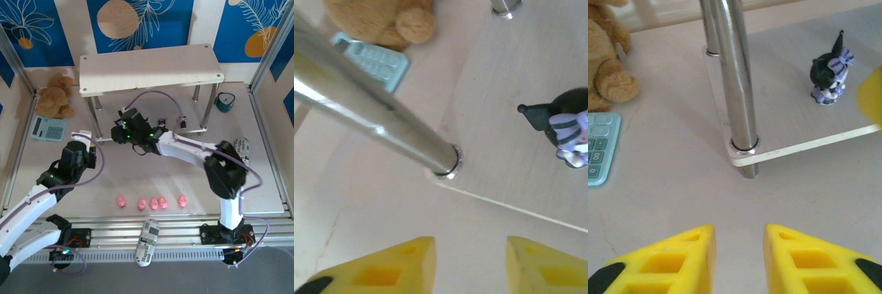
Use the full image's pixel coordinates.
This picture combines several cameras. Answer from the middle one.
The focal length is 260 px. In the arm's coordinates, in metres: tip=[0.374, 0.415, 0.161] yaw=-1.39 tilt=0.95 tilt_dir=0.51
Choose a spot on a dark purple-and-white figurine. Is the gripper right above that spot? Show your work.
Dark purple-and-white figurine: at (586, 123)
Where the gripper would land: (526, 259)
Gap right in the picture ≈ 0.046 m
Gap up in the picture ≈ 0.058 m
Picture right, in the arm's axes = (cos(yaw), sin(yaw)) = (cos(-1.39), sin(-1.39)) = (0.180, -0.984)
Picture up, in the arm's axes = (-sin(yaw), cos(yaw)) = (0.984, 0.180)
Move = gap right × picture right + gap up × picture up = 0.046 × (0.180, -0.984) + 0.058 × (0.984, 0.180) = (0.065, -0.035) m
New position = tip + move = (0.374, 0.415) + (0.065, -0.035) = (0.439, 0.380) m
Distance to move = √(0.065² + (-0.035)²) = 0.074 m
Lined up (within 0.02 m)? 0.074 ≥ 0.02, so no
